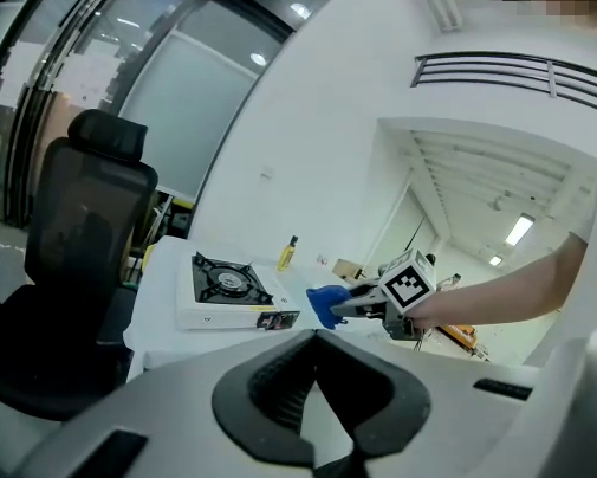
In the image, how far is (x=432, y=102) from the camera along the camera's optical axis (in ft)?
3.916

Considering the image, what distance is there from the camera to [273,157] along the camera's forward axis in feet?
4.430

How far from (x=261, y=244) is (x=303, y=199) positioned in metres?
0.557

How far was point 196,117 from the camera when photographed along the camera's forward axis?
1.211m

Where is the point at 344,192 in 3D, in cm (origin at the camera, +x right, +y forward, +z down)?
(48.9, 184.3, -50.5)

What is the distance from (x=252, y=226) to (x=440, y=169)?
2.790 metres

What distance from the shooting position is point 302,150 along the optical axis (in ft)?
4.713

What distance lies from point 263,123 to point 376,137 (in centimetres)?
129.7

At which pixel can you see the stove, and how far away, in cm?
(227, 286), 46.3 cm

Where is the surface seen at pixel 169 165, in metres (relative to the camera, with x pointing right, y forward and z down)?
(-1.073, 1.267, -0.612)

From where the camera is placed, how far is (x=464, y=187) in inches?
82.42

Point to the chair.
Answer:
(67, 286)

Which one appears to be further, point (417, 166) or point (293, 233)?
point (417, 166)

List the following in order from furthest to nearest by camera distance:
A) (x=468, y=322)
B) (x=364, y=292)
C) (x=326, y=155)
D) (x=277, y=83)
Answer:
(x=326, y=155), (x=277, y=83), (x=364, y=292), (x=468, y=322)

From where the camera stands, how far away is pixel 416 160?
2161mm

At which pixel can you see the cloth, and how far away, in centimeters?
[326, 302], 33.9 centimeters

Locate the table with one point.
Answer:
[164,324]

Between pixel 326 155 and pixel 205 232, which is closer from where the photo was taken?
pixel 205 232

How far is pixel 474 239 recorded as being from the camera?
11.201 feet

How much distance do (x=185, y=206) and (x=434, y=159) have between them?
335.2 cm

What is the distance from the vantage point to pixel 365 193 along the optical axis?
2009 mm
